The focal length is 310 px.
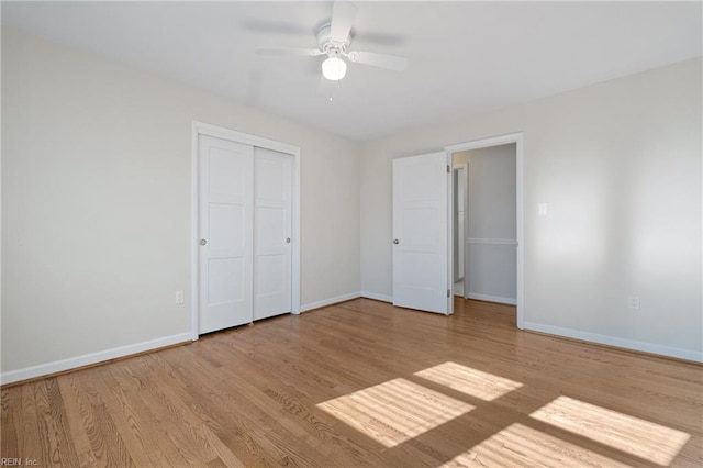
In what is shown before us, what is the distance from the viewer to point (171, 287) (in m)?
2.96

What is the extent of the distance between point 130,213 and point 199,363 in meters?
1.44

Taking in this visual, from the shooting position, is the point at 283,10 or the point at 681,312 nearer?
the point at 283,10

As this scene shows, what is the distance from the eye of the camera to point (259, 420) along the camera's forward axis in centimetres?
178

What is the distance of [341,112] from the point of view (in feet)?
12.3

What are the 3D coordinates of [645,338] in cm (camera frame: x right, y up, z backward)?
(266, -95, -276)

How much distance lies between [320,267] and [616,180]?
349 cm

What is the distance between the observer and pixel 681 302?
8.59 ft

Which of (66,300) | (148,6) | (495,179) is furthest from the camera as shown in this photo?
(495,179)

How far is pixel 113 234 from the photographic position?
2602mm

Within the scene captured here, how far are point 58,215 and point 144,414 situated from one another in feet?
5.48

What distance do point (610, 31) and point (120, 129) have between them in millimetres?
3939

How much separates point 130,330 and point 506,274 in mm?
4801

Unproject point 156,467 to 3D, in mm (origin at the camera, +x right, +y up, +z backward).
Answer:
(-909, -1088, -1424)

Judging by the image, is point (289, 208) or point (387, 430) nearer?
point (387, 430)

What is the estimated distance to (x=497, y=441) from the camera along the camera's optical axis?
1608mm

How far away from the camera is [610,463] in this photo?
1.44 meters

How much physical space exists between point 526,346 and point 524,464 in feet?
5.64

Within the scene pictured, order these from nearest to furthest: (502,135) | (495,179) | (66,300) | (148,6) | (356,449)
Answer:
(356,449)
(148,6)
(66,300)
(502,135)
(495,179)

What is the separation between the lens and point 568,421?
69.2 inches

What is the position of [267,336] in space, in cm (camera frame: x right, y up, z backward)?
(-89, -109, -323)

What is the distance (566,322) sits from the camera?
318cm

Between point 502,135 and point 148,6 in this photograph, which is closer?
point 148,6
